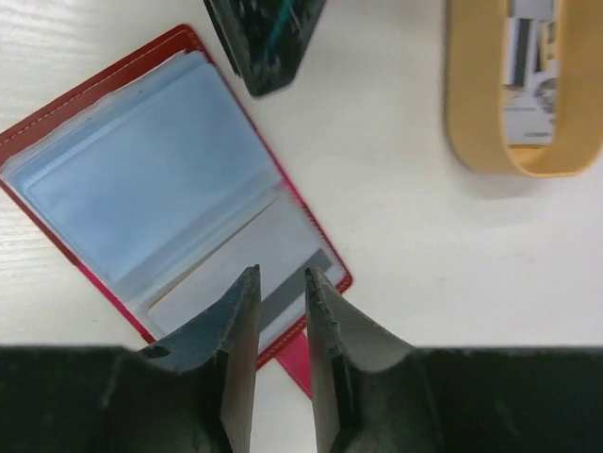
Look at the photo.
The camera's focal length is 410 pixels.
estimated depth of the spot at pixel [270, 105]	20.4 centimetres
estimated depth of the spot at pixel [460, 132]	24.2 centimetres
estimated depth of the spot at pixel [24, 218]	16.4 centimetres
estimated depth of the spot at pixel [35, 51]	15.7 centimetres
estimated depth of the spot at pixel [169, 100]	17.5 centimetres
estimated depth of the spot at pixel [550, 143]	28.3 centimetres
